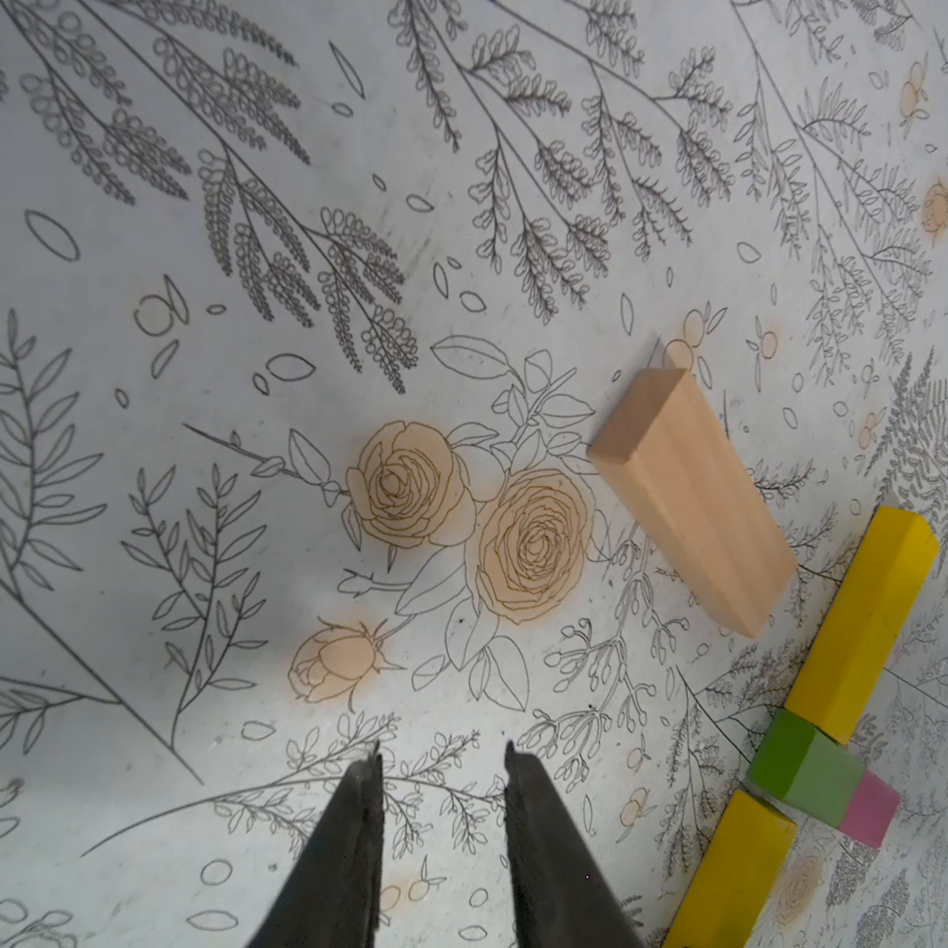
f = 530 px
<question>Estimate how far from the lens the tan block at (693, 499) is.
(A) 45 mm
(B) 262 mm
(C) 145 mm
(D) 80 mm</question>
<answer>C</answer>
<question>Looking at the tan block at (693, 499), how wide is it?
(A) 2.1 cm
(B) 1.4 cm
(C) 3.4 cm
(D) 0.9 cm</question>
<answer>C</answer>
